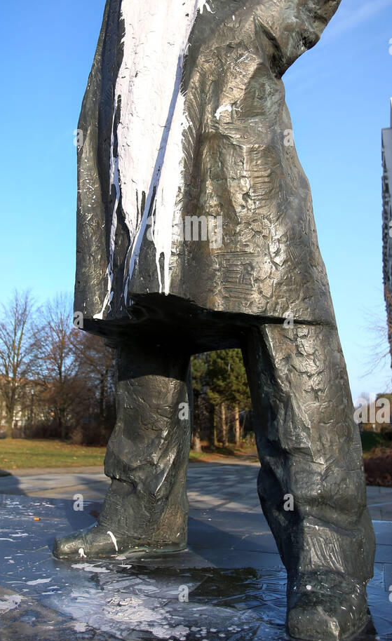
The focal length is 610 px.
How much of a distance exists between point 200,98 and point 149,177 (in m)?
0.31

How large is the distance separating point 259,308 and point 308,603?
32.0 inches

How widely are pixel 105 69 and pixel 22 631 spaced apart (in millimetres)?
2006

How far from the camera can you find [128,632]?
1532 mm

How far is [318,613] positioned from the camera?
1581mm

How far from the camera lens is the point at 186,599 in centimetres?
188

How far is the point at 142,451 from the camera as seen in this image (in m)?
2.53

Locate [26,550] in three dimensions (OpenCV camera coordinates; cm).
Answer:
(-69, 93, 257)

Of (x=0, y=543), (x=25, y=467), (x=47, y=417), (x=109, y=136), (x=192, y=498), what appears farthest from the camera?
(x=47, y=417)

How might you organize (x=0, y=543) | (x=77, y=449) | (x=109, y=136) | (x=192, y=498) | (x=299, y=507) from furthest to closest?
(x=77, y=449)
(x=192, y=498)
(x=0, y=543)
(x=109, y=136)
(x=299, y=507)

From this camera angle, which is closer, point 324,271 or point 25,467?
point 324,271

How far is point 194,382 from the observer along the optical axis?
92.4ft

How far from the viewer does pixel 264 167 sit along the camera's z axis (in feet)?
6.48

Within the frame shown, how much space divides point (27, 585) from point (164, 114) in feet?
5.24

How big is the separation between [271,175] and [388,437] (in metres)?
28.2

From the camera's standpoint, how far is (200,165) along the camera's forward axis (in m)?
1.96

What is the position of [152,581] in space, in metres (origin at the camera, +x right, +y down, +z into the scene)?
(-0.15, 0.86, 2.10)

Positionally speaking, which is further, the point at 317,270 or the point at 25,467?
the point at 25,467

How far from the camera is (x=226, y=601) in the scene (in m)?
1.88

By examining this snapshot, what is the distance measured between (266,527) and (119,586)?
5.56 feet

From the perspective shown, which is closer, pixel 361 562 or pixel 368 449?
pixel 361 562

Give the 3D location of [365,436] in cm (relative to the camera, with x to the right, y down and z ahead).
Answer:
(727, 494, 2686)

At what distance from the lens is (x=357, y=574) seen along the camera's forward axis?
1.87 m
